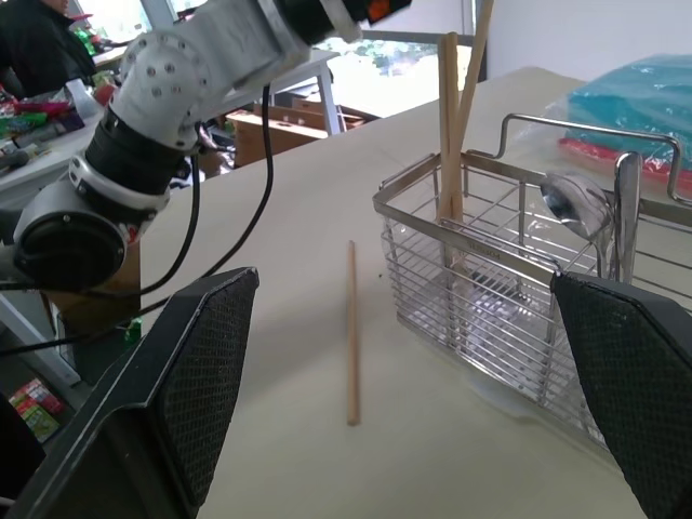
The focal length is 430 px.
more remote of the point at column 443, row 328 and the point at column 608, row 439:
point at column 443, row 328
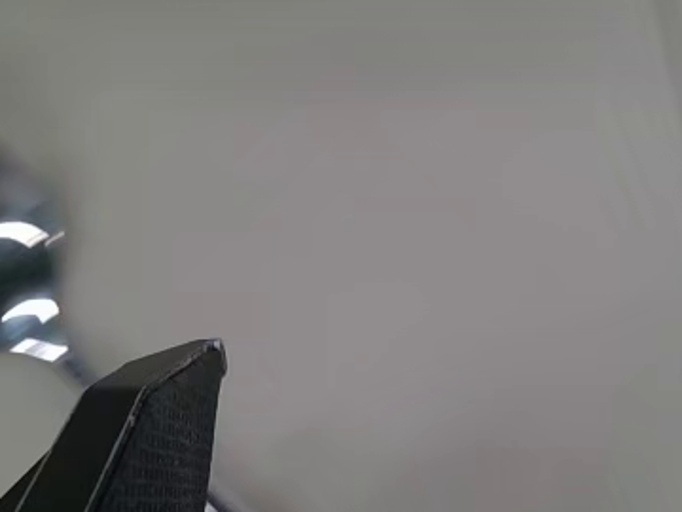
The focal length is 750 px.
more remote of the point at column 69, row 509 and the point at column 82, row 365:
point at column 82, row 365
